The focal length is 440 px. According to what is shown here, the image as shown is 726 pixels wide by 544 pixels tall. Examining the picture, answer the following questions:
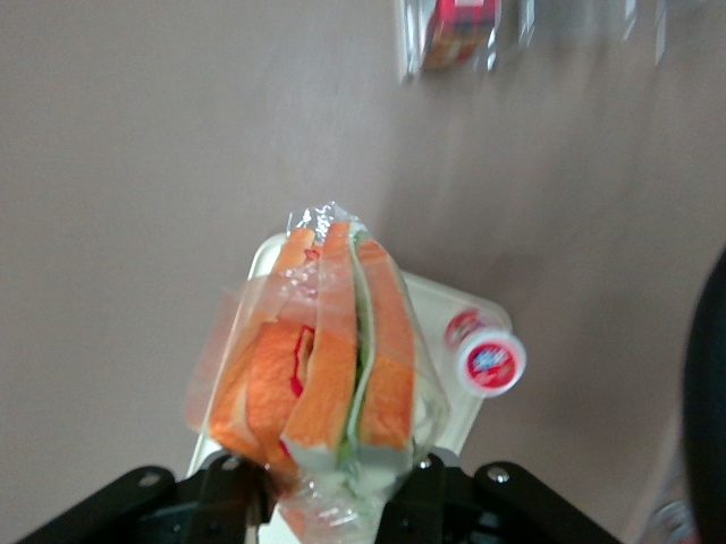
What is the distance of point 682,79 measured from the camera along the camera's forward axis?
401 mm

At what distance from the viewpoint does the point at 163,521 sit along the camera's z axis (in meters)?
0.08

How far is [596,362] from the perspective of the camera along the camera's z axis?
456 mm

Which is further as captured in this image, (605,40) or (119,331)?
(119,331)

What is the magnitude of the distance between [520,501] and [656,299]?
1.438ft

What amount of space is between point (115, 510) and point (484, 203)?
38.9cm

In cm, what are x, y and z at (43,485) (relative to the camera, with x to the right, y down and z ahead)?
(-36.4, 23.9, 48.6)

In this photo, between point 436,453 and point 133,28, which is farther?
point 133,28

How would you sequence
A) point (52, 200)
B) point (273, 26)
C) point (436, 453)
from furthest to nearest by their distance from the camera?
point (52, 200)
point (273, 26)
point (436, 453)

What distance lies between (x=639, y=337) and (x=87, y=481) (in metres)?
0.62

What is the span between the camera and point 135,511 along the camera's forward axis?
0.10 metres

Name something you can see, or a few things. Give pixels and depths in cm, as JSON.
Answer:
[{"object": "sandwich", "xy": [330, 363], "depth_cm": 11.7}, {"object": "tray", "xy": [437, 307], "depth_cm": 44.1}, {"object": "red-lidded cup", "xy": [490, 363], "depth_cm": 36.6}]

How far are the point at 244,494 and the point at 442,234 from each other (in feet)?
1.16

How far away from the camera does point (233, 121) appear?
1.341ft

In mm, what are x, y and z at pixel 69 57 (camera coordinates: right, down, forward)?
(-273, -198, 397)

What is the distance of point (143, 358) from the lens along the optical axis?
455mm

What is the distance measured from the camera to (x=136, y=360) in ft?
1.50

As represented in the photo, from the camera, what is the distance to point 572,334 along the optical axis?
1.476ft
